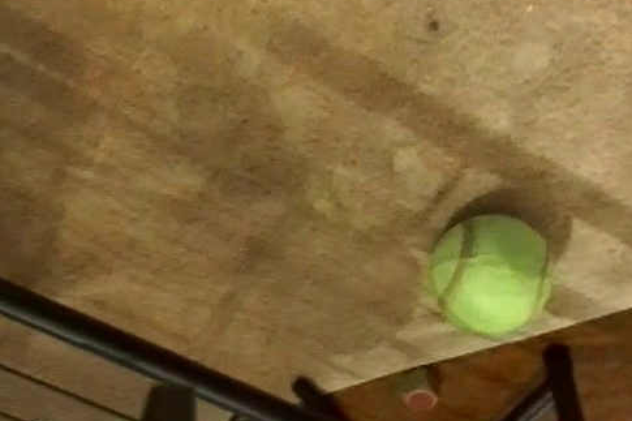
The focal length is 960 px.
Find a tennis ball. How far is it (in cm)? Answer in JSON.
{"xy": [489, 260], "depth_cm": 47.7}
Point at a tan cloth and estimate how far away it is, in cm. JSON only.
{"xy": [228, 55], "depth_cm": 46.6}
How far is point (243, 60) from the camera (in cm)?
46.6
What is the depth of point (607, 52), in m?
0.45
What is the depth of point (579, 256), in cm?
52.8
